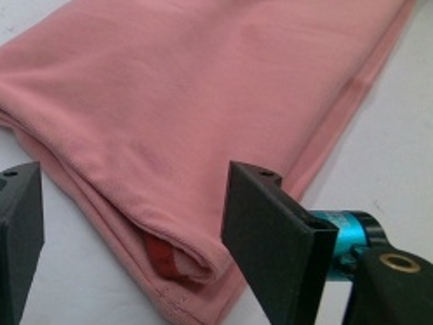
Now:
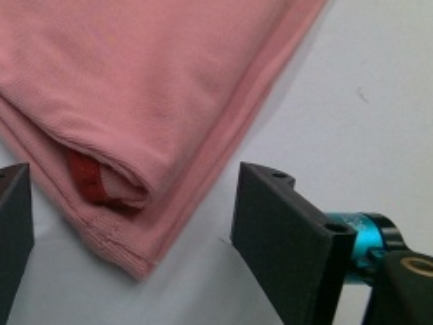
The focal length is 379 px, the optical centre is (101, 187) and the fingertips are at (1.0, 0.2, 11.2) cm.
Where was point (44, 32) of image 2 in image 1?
[129, 143]
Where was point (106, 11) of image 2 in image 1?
[175, 129]
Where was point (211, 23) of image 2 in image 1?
[255, 144]
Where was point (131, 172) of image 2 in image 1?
[200, 256]
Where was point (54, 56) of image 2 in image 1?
[137, 162]
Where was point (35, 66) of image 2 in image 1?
[123, 169]
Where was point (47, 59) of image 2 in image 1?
[132, 164]
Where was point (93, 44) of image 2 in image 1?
[164, 154]
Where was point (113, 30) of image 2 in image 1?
[180, 144]
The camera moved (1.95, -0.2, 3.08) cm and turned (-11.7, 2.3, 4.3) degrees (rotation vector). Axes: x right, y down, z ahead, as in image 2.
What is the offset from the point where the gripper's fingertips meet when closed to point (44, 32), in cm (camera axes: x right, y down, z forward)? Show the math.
Match in image 1: (129, 143)
Lens distortion: small
Corrected for the turn = (129, 143) rotated by (11.7, -2.3, -4.3) degrees = (108, 60)
Disparity in x = 108 - 44 = 64 px
Pixels from centre = 108 - 101 = 7 px
Depth = (focal length · move right - pixels from centre · move ahead) / disparity = (379 · 1.95 - 7 · 3.08) / 64 = (739.05 - 21.56) / 64 = 717.49 / 64 = 11.2 cm
Right of the camera = (x - centre x) · depth / focal length = (44 - 101) · 11.2 / 379 = -1.7 cm
Down from the camera = (y - centre y) · depth / focal length = (32 - 187) · 11.2 / 379 = -4.6 cm
Offset = (right, down, depth) - fingertips = (-1.7, -4.6, 11.2) - (1.0, 0.2, 11.2) = (-2.7, -4.8, 0.0) cm
Between the fingers? no
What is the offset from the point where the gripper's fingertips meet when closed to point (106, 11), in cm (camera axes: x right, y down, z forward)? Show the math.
Match in image 1: (175, 129)
Lens distortion: small
Corrected for the turn = (175, 129) rotated by (11.7, -2.3, -4.3) degrees = (155, 42)
Disparity in x = 155 - 106 = 49 px
Pixels from centre = 155 - 101 = 54 px
Depth = (focal length · move right - pixels from centre · move ahead) / disparity = (379 · 1.95 - 54 · 3.08) / 49 = (739.05 - 166.32) / 49 = 572.73 / 49 = 11.7 cm
Right of the camera = (x - centre x) · depth / focal length = (106 - 101) · 11.7 / 379 = 0.2 cm
Down from the camera = (y - centre y) · depth / focal length = (11 - 187) · 11.7 / 379 = -5.4 cm
Offset = (right, down, depth) - fingertips = (0.2, -5.4, 11.7) - (1.0, 0.2, 11.2) = (-0.8, -5.6, 0.5) cm
Between the fingers? no
